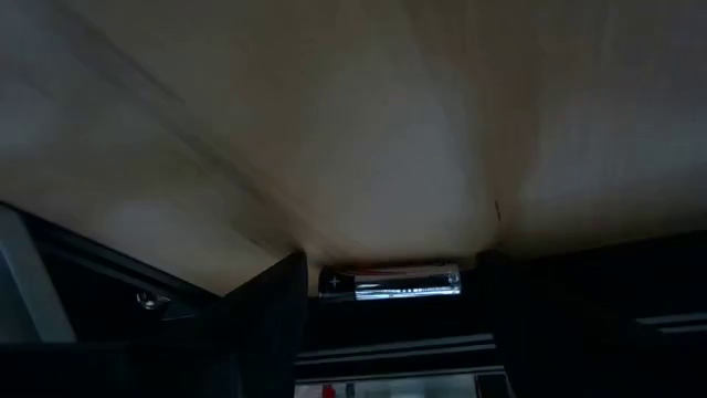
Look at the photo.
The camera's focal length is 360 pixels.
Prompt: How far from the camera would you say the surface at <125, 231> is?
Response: 10.5 cm.

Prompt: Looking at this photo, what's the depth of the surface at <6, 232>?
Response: 9.0 cm.

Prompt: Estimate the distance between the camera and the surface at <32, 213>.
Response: 9.6 cm.

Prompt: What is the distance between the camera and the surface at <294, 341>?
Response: 8.9 cm.

